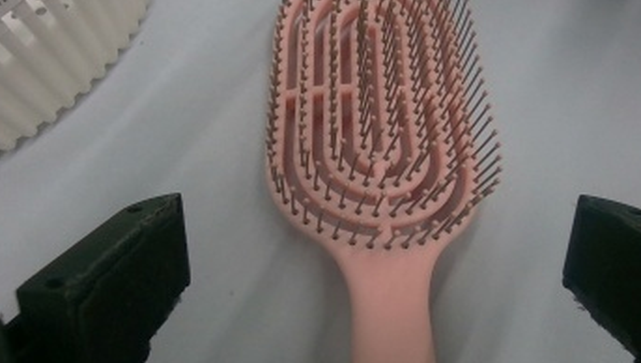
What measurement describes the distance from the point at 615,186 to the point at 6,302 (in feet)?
0.675

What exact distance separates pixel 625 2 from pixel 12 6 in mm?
233

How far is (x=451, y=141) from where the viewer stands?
0.134 metres

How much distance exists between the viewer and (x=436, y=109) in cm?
13.9

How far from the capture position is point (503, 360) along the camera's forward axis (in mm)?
120

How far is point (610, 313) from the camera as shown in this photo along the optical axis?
7.7 cm

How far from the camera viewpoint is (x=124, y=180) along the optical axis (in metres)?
0.141

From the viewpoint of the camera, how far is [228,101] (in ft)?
0.506

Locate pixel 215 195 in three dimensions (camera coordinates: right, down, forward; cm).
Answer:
(-3.5, 0.5, 13.9)

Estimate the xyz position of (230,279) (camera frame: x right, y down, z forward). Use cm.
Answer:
(-2.8, 3.1, 12.9)

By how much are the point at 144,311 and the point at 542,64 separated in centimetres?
17.0

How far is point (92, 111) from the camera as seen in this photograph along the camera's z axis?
151 millimetres

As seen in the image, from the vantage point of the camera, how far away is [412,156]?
0.424 feet

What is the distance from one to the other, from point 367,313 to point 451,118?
7.5 centimetres

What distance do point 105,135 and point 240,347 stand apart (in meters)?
0.088

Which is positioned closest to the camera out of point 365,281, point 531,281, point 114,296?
point 114,296

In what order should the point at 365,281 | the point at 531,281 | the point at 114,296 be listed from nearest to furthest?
the point at 114,296
the point at 365,281
the point at 531,281

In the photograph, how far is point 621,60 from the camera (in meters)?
0.165

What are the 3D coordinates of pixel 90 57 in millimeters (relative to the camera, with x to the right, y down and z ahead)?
(-78, -42, 141)

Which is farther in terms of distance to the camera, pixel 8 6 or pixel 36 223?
pixel 36 223

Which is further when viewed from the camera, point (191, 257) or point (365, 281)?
point (191, 257)

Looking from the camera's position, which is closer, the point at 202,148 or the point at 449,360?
the point at 449,360

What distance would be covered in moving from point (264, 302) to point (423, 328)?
1.95 inches
